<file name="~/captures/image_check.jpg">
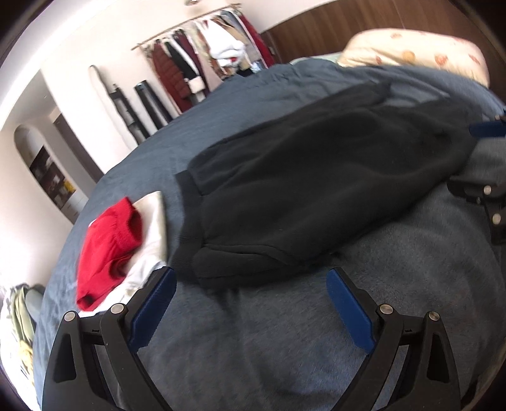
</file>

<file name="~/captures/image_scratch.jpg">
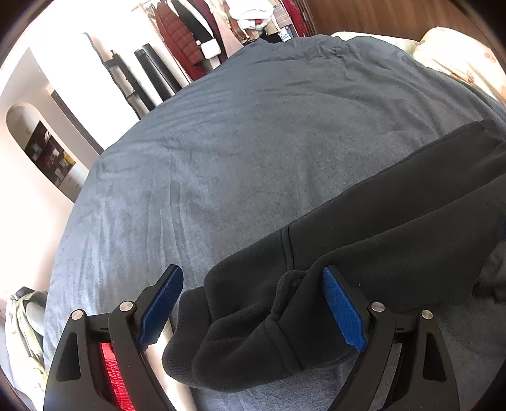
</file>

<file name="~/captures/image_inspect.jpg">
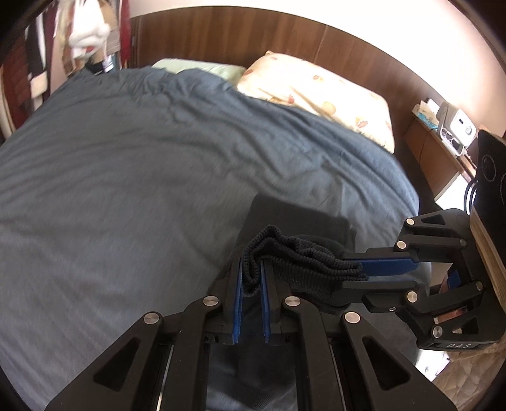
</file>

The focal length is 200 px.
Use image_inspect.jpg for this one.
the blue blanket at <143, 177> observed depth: 325mm
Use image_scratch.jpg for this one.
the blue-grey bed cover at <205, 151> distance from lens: 337mm
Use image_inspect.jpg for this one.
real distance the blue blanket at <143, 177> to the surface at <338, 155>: 472mm
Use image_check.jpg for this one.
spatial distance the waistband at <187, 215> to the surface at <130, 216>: 114mm
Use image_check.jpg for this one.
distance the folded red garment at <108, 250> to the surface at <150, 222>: 80mm
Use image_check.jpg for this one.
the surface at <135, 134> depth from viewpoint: 1479mm
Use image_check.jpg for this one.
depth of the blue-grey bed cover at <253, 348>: 98mm
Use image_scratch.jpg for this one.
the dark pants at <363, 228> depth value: 135mm
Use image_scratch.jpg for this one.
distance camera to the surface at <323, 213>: 152mm
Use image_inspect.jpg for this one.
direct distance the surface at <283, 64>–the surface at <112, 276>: 796mm
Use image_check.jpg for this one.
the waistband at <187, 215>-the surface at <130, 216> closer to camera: The waistband at <187, 215>
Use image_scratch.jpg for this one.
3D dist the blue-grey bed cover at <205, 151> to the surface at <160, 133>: 339mm
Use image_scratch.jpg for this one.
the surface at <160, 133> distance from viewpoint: 552mm
